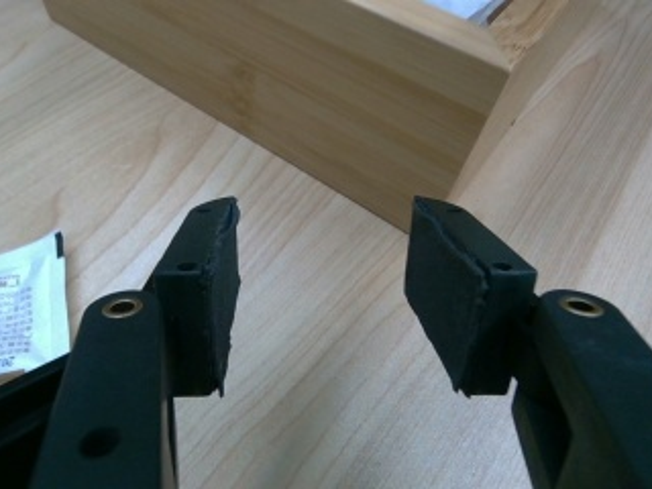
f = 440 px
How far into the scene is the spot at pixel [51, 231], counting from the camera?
The spot at pixel [51, 231] sits about 15.5 centimeters away.
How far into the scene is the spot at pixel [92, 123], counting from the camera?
The spot at pixel [92, 123] sits about 18.7 centimeters away.
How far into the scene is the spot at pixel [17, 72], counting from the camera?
The spot at pixel [17, 72] sits about 20.1 centimeters away.
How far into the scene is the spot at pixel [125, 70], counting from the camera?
The spot at pixel [125, 70] sits about 20.8 centimeters away.
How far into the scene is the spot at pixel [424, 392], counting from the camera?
The spot at pixel [424, 392] sits about 13.9 centimeters away.
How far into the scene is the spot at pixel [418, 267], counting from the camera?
The spot at pixel [418, 267] sits about 10.2 centimeters away.
